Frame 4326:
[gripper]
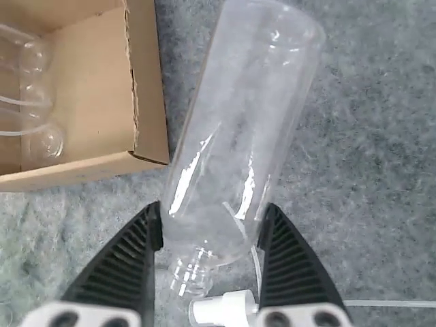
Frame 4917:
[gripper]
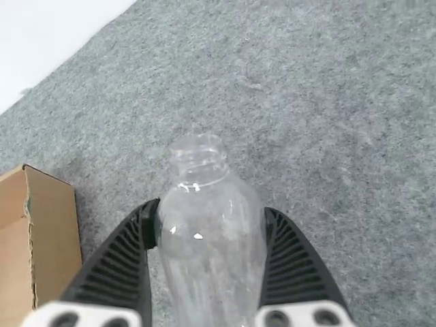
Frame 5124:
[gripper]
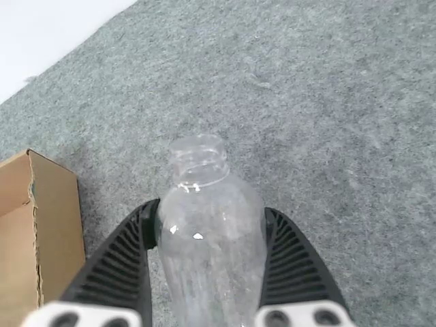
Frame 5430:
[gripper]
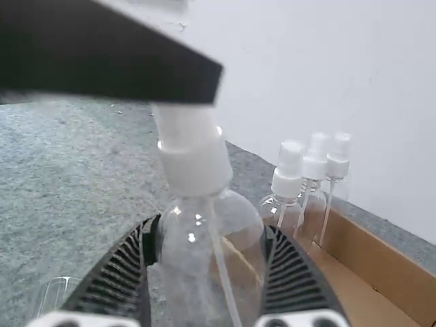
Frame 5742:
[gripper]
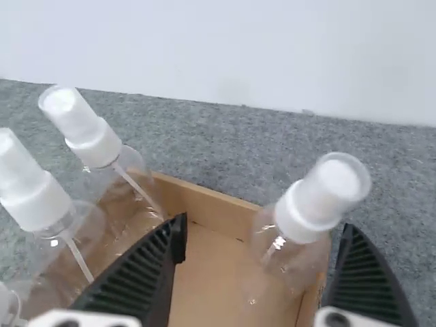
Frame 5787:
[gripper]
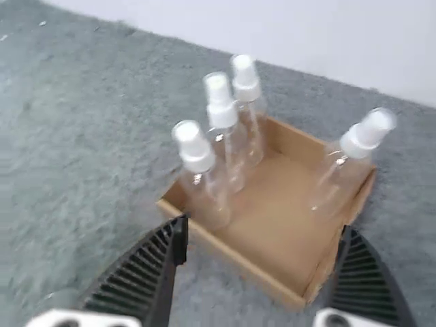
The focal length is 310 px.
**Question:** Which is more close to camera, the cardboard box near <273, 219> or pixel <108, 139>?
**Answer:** cardboard box near <273, 219>

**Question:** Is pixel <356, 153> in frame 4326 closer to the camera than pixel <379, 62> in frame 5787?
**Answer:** yes

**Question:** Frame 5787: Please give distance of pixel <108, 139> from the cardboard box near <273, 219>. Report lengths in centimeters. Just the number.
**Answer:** 24.0

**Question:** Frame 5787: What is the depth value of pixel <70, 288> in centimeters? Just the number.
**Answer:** 30.3

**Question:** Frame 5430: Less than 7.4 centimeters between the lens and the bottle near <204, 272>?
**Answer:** no

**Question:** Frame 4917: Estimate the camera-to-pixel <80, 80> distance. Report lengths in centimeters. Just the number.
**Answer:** 36.5

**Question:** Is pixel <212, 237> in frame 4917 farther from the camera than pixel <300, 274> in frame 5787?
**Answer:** no

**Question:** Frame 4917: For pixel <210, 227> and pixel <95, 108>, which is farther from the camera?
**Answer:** pixel <95, 108>

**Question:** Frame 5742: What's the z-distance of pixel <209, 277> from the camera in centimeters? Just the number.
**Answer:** 23.7

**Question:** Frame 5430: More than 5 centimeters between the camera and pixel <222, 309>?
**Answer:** yes

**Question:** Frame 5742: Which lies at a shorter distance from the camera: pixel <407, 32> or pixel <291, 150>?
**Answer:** pixel <407, 32>

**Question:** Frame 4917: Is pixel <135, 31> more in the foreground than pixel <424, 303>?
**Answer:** no

